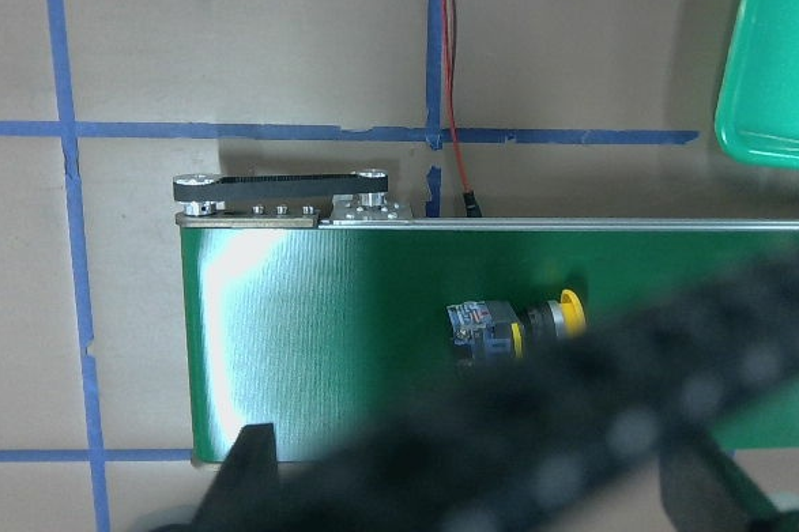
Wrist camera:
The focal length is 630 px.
### If the end effector travels 64 cm straight along where it's pointed, does it stop short of the green tray at x=780, y=116?
(a) Yes
(b) No
b

### What's the left-right and up-down distance between where the gripper is pointing and the green tray at x=780, y=116?
(a) right 24 cm, down 9 cm
(b) right 24 cm, up 9 cm
(c) left 24 cm, down 9 cm
(d) left 24 cm, up 9 cm
b

